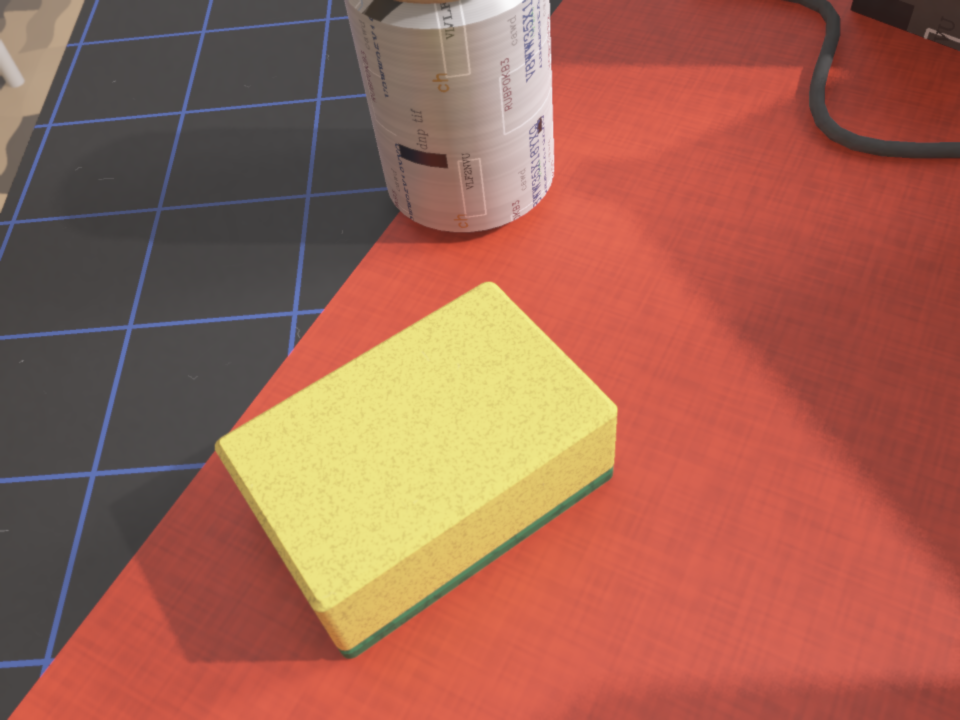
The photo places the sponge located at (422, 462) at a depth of 235 millimeters.
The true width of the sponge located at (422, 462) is 92 millimeters.
